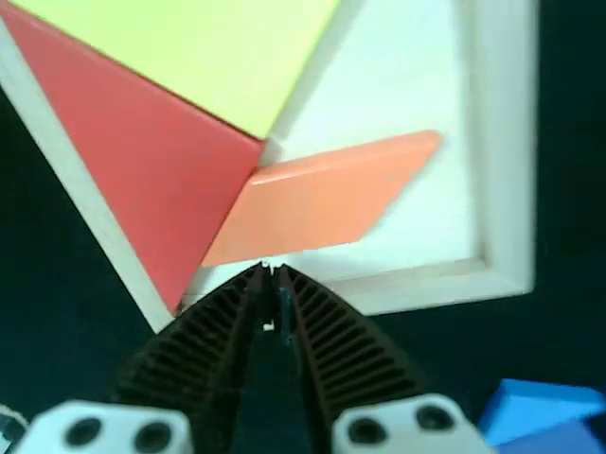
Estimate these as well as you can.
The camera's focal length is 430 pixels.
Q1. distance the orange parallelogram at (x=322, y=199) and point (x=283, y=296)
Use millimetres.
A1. 30 mm

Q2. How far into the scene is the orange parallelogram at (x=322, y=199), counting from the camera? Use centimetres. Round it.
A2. 13 cm

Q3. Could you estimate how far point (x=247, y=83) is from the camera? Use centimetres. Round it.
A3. 11 cm

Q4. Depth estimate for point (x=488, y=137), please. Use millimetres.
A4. 113 mm

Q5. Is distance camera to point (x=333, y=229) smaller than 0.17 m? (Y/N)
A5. Y

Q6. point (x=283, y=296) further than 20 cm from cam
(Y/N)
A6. N

